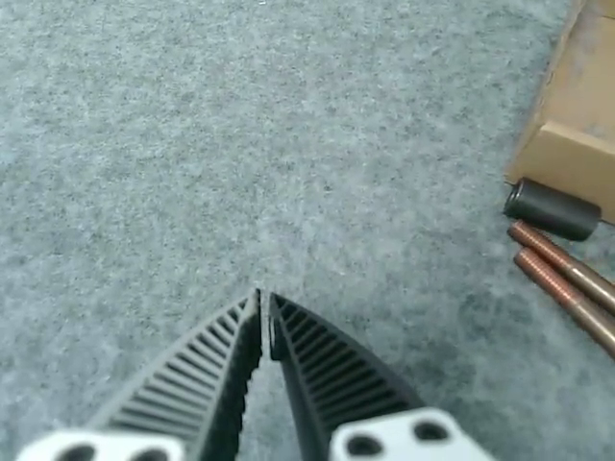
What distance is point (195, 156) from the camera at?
Roughly 9.2 in.

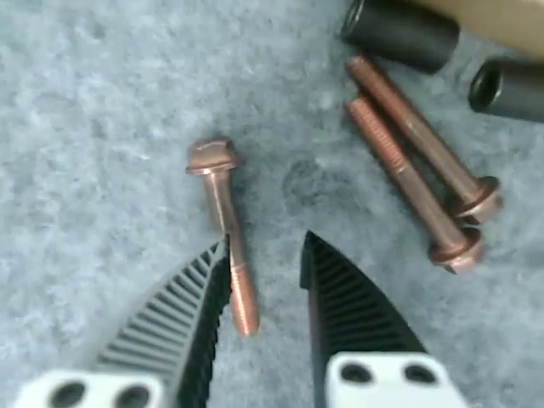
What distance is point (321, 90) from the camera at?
Roughly 5.4 in.

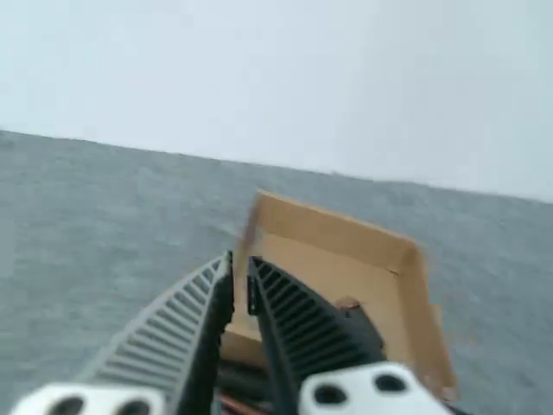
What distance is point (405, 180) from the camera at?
Roughly 23.2 in.

